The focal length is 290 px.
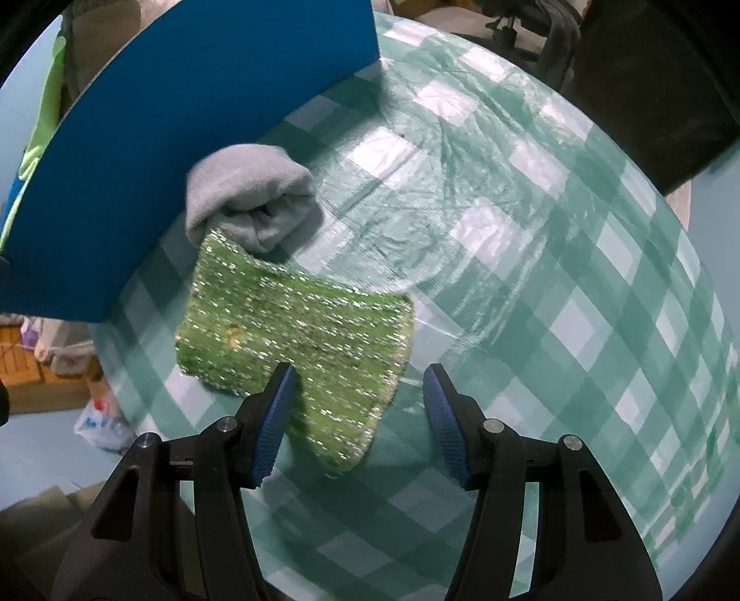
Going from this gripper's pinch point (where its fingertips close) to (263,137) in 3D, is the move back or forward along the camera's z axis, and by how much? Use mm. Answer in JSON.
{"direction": "forward", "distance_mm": 26}

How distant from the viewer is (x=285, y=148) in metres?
0.151

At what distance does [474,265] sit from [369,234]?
0.173ft

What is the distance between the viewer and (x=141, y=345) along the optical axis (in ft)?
0.500

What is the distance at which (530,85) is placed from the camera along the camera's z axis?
129 millimetres

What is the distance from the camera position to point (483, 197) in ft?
0.423

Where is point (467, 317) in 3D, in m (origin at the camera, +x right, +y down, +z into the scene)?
(0.049, 0.008, 0.124)

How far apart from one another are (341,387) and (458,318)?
2.43 inches

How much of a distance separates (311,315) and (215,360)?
5.2 cm

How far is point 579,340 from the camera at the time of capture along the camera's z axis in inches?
4.42

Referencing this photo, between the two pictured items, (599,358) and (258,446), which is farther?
(599,358)

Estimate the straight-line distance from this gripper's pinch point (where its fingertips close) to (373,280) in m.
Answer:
0.046

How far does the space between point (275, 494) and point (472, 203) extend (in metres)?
0.188

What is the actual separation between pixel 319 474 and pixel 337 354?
6.6cm

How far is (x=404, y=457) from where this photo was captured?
120 mm

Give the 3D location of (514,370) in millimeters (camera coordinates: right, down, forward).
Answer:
(73, 33, 117)

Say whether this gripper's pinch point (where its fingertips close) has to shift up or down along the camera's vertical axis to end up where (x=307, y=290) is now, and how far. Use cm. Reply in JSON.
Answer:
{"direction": "up", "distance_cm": 4.1}

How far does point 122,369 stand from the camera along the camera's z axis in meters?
0.154

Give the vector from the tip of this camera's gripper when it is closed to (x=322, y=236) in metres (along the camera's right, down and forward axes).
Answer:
(-0.020, -0.068, 0.011)

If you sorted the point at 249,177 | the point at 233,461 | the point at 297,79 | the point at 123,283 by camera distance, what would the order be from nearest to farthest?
the point at 233,461, the point at 249,177, the point at 297,79, the point at 123,283

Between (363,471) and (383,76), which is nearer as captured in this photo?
(363,471)

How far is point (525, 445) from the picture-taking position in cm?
6.2

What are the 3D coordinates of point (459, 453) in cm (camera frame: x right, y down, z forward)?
(2.9, 4.5, 7.1)

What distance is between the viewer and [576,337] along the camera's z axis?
4.44 inches

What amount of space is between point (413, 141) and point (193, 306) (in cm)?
14.2

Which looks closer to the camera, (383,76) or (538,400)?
(538,400)

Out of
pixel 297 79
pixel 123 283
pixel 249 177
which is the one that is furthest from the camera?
pixel 123 283
